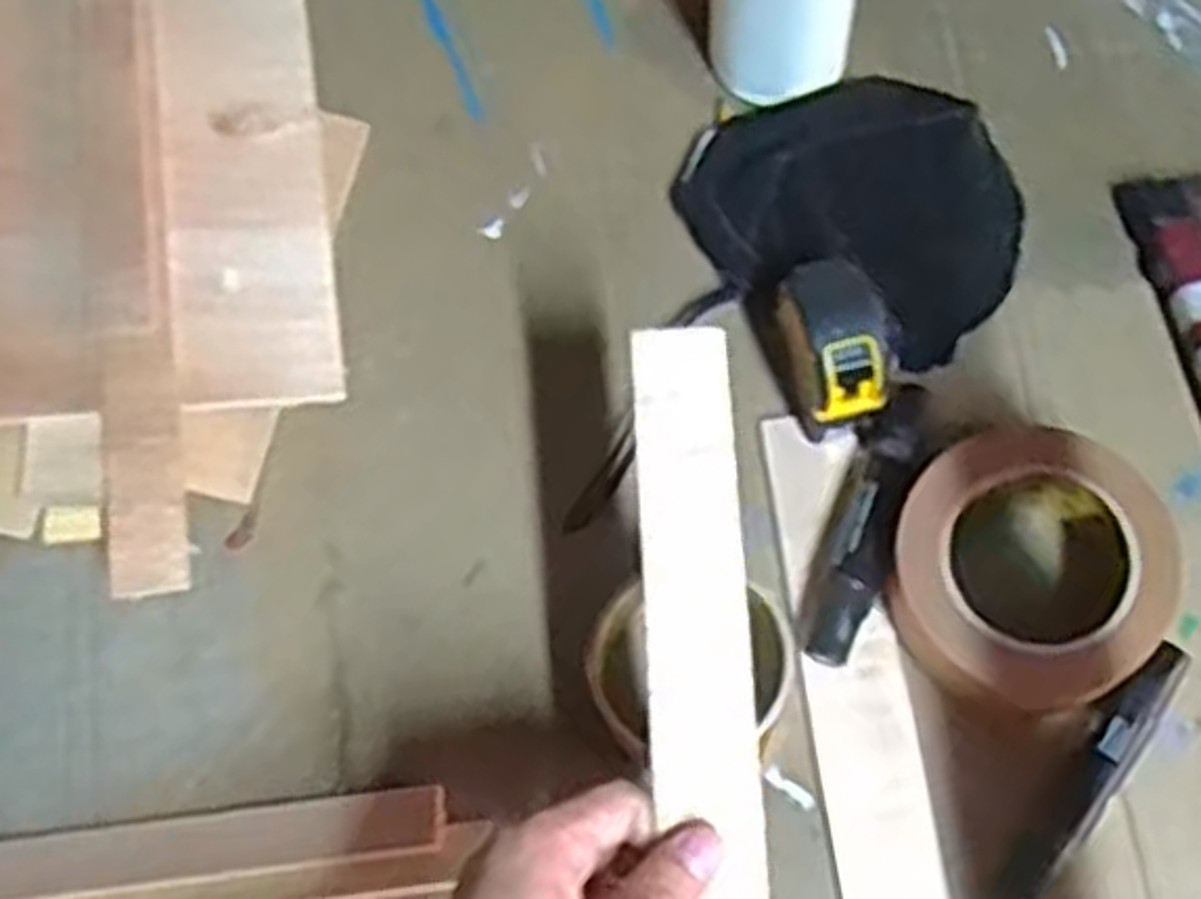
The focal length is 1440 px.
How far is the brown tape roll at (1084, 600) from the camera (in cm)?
60.6
